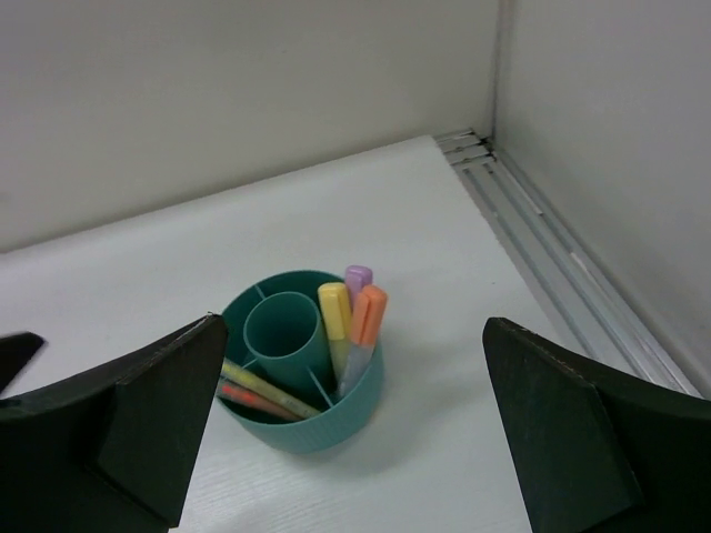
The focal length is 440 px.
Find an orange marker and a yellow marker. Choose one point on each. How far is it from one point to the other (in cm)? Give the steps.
Orange marker: pixel (371, 300), depth ~ 32.3 cm
Yellow marker: pixel (334, 300), depth ~ 34.2 cm
Gap across the image ~ 2.8 cm
Depth gap = 34.2 - 32.3 = 1.9 cm
Total distance = sqrt(gap across the image**2 + depth gap**2) = sqrt(2.8**2 + 1.9**2) = 3.4 cm
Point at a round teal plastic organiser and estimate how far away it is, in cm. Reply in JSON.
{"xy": [344, 416], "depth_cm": 34.3}
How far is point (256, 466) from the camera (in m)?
0.40
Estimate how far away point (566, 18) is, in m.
0.46
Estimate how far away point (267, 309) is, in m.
0.37
